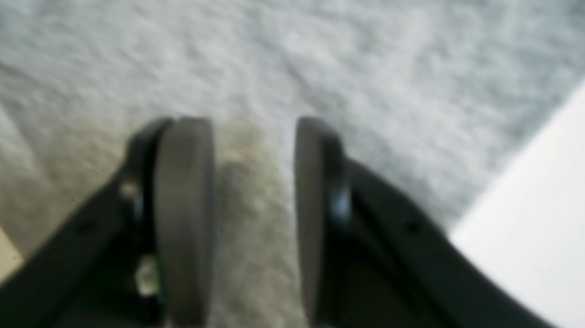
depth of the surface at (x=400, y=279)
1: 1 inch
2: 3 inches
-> 2
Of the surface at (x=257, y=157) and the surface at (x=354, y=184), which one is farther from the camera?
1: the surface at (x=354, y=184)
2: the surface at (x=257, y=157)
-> 2
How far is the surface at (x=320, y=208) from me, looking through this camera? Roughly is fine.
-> 3 inches
